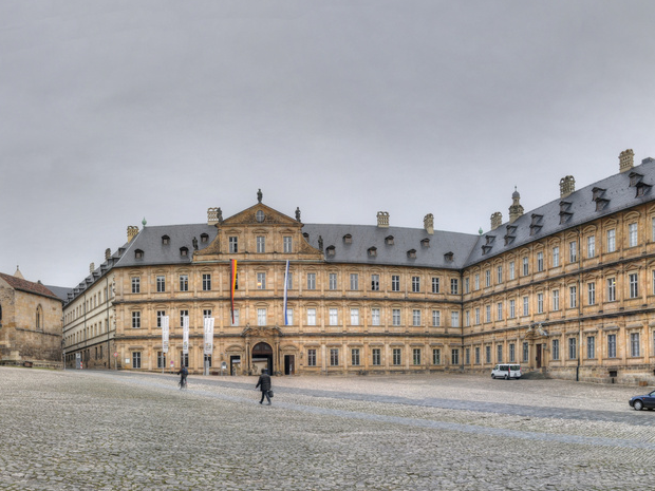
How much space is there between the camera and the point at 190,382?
48324 mm

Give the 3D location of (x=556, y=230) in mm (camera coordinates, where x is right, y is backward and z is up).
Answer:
(16739, -63155, 1077)

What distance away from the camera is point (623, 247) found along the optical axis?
5644 centimetres

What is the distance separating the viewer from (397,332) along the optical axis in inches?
3012

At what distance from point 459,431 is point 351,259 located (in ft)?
173

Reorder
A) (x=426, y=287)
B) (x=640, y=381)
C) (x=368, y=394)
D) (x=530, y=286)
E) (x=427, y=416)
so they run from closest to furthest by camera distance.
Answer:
(x=427, y=416)
(x=368, y=394)
(x=640, y=381)
(x=530, y=286)
(x=426, y=287)

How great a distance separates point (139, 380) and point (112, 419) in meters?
27.0

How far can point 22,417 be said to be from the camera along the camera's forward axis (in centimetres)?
2326

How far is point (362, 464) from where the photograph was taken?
16653 millimetres

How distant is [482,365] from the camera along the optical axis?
7359 cm

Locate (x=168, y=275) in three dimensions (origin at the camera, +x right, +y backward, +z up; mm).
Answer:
(-14200, -74409, -2641)

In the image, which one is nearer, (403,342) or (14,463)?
(14,463)

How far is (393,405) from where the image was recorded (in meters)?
33.6

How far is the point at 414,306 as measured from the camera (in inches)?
3054

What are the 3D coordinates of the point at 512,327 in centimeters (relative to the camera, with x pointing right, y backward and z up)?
(1475, -6844, -660)

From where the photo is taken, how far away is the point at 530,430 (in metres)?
25.2

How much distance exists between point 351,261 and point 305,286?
4713 mm

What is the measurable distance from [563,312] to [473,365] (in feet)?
50.8

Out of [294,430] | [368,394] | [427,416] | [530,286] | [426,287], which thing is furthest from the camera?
[426,287]

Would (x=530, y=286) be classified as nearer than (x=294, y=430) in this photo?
No

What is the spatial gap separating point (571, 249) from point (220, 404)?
38015 millimetres

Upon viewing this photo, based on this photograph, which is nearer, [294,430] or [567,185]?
[294,430]

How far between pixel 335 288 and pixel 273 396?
126ft
